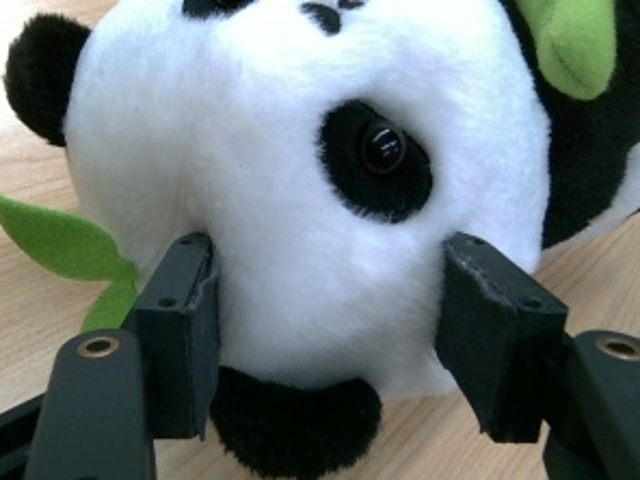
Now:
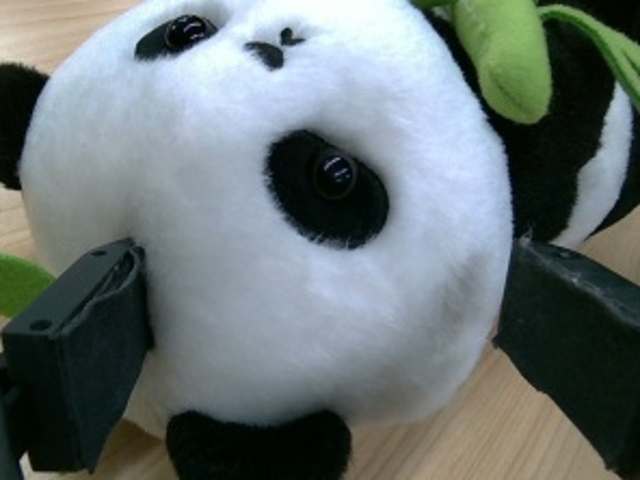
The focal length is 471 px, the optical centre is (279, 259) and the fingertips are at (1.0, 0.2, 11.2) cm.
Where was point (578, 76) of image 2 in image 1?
out of view
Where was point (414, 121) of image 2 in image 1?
[467, 95]
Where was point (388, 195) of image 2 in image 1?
[432, 172]
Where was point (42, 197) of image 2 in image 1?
[90, 157]
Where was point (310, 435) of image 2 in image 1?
[343, 400]
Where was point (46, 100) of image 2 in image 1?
[91, 55]
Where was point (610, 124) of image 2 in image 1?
out of view
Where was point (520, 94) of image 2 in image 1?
[580, 68]
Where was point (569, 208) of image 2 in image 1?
[615, 187]
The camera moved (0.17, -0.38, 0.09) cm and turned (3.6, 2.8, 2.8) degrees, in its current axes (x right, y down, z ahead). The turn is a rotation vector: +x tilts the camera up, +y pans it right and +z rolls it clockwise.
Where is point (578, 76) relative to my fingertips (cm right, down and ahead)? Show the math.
Match in image 1: out of view, so can't triangulate
Estimated depth ≈ 12.2 cm
Right of the camera = (x - centre x) × depth / focal length = (578 - 279) × 12.2 / 471 = 7.7 cm
Down from the camera = (y - centre y) × depth / focal length = (76 - 259) × 12.2 / 471 = -4.7 cm
Offset = (right, down, depth) - fingertips = (7.7, -4.7, 12.2) - (1.0, 0.2, 11.2) = (6.7, -4.9, 1.0) cm
Between the fingers? no
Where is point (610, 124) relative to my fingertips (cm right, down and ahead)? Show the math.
Match in image 1: out of view, so can't triangulate
Estimated depth ≈ 13.3 cm
Right of the camera ≈ 9.5 cm
Down from the camera ≈ -3.9 cm
Offset = (right, down, depth) - fingertips = (9.5, -3.9, 13.3) - (1.0, 0.2, 11.2) = (8.5, -4.1, 2.1) cm
Between the fingers? no
